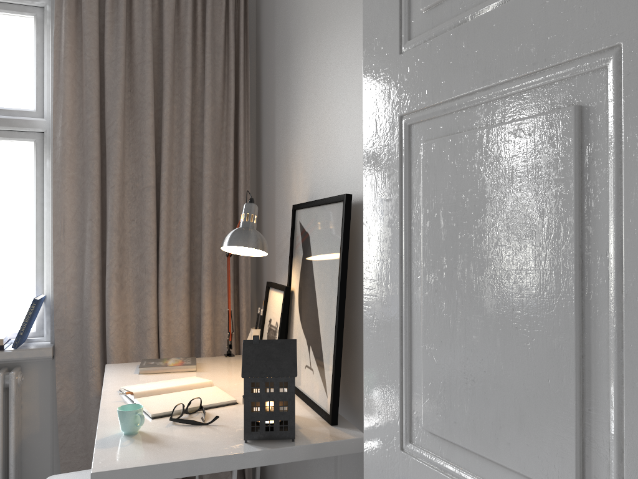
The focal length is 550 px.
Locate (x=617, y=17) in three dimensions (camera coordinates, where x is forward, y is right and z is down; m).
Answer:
(0.64, 0.35, -0.25)

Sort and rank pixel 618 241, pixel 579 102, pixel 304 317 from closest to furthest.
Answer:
pixel 618 241 → pixel 579 102 → pixel 304 317

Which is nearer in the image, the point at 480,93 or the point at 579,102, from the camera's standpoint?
the point at 579,102

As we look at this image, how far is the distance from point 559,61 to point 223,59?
2.07m

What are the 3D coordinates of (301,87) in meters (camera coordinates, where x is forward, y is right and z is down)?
(2.01, -0.06, -0.55)

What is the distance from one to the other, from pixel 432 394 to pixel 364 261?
0.98ft

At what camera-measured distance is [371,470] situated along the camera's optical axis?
42.6 inches

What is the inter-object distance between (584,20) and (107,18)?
7.15ft

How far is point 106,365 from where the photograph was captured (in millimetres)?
2166

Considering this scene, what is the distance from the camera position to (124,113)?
240 centimetres

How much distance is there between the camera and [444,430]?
2.94 ft

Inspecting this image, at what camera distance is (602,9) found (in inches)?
25.8

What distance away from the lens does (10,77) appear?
2.45m

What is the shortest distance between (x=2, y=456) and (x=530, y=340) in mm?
2260

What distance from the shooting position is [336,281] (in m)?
1.51

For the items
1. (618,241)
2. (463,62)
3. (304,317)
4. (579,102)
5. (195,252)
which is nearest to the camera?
(618,241)

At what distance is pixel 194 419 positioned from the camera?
1.51 m

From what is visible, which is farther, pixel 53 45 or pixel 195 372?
pixel 53 45

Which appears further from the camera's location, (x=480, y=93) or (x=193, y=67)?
(x=193, y=67)

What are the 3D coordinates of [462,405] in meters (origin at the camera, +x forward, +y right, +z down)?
(0.86, 0.22, 0.26)

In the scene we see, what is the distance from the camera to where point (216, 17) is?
254cm

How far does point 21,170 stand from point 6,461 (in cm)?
123

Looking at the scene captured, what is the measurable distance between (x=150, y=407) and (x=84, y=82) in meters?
1.46
